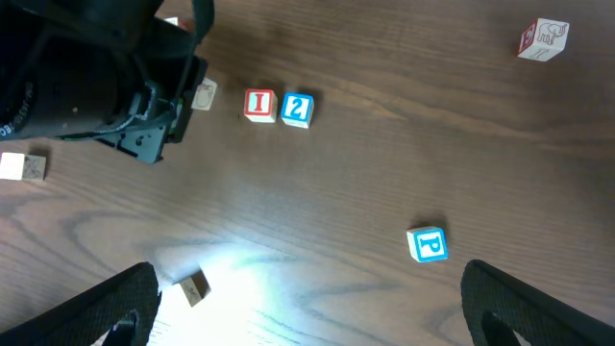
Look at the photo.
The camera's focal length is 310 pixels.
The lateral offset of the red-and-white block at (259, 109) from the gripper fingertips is 5.1 centimeters left.
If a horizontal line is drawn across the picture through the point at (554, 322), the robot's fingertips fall above it.
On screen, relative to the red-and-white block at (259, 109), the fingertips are lower.
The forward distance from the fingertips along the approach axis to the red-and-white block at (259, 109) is 26.5 centimeters.
